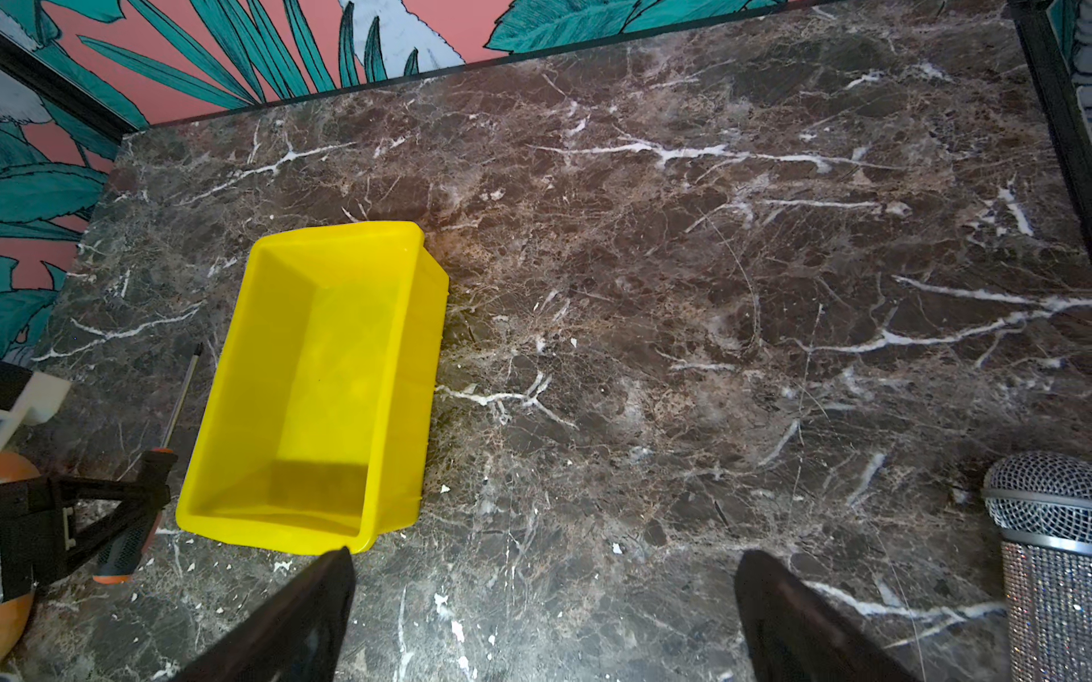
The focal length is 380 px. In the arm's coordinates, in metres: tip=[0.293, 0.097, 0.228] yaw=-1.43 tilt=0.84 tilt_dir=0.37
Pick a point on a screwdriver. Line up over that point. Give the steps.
Screwdriver: at (119, 557)
Going straight down, the gripper lands at: (610, 521)
Gap right in the image ≈ -0.376 m
Gap up in the image ≈ -0.021 m
Image right, in the arm's axes = (cos(yaw), sin(yaw)) = (cos(-1.43), sin(-1.43)) = (0.140, -0.990)
Image up, in the arm's axes = (-sin(yaw), cos(yaw)) = (0.990, 0.140)
Move = gap right × image right + gap up × image up = -0.376 × (0.140, -0.990) + (-0.021) × (0.990, 0.140) = (-0.073, 0.369) m
Goal = tip + move = (0.293, 0.097) + (-0.073, 0.369) = (0.220, 0.466) m
Length of the move = √((-0.073)² + 0.369²) = 0.376 m
Lined up before the move (within 0.02 m)? 0.376 ≥ 0.02, so no
